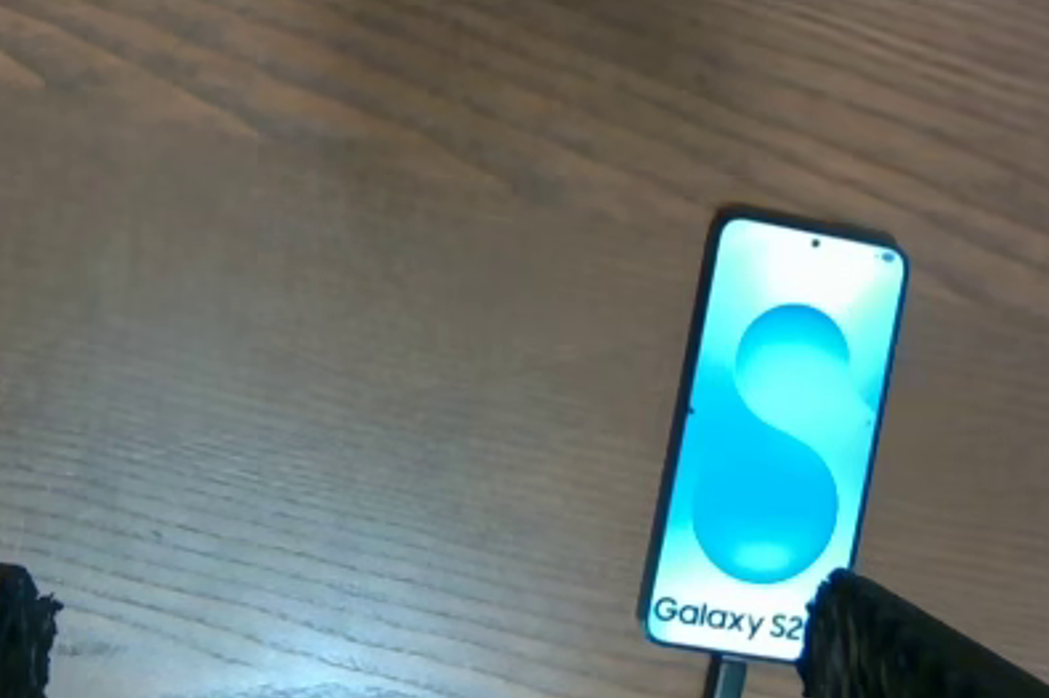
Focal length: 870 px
<question>distance camera the phone
Answer in cm.</question>
<answer>30.8</answer>
<question>Would a 11 centimeters slot accommodate the phone widthwise? Write 1 for yes and 0 for no.</question>
<answer>1</answer>
<question>I'd like the real length of the phone, please. Answer in cm.</question>
<answer>15.9</answer>
